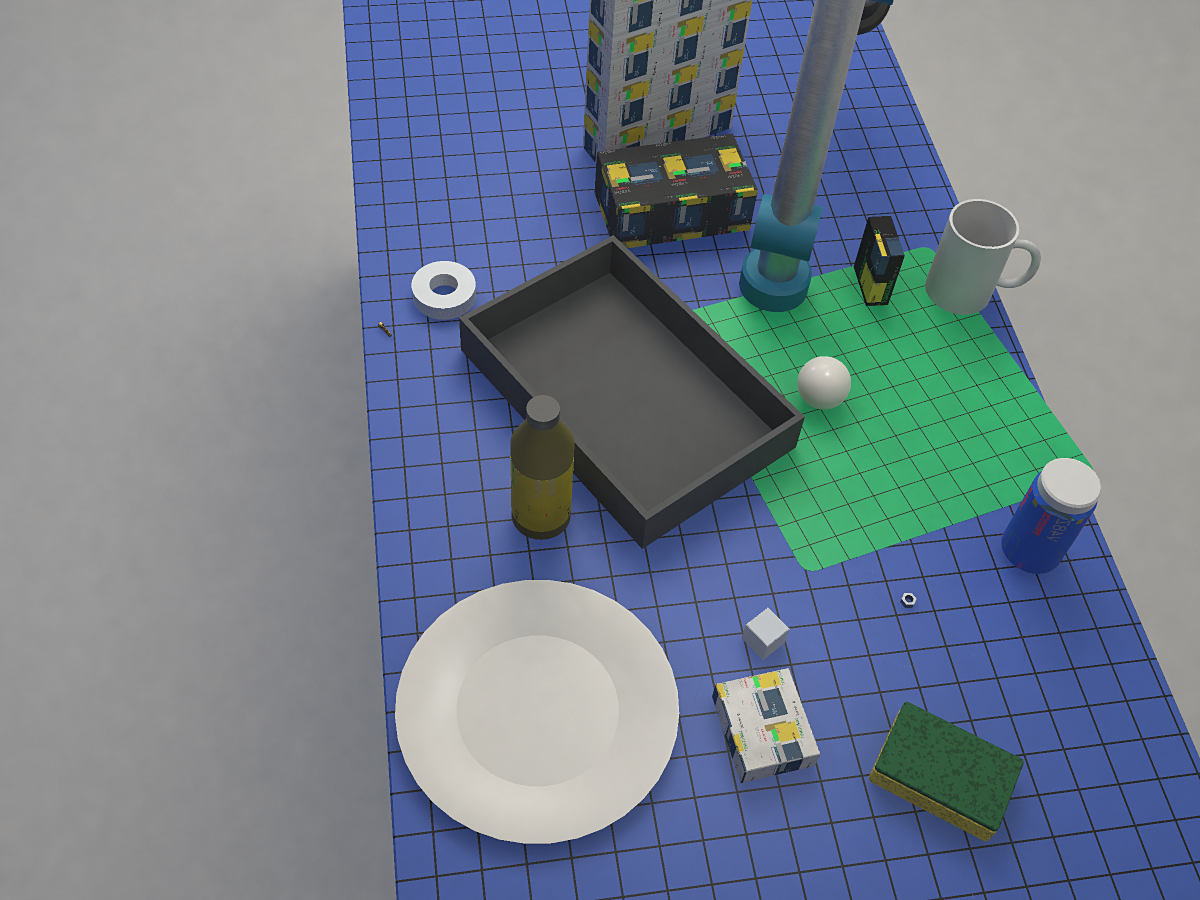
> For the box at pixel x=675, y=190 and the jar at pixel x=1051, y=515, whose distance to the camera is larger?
box
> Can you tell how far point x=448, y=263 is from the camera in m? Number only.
1.48
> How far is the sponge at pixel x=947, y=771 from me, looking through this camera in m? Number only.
1.14
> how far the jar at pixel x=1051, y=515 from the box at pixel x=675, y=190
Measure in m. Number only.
0.56
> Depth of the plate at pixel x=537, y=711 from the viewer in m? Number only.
1.18
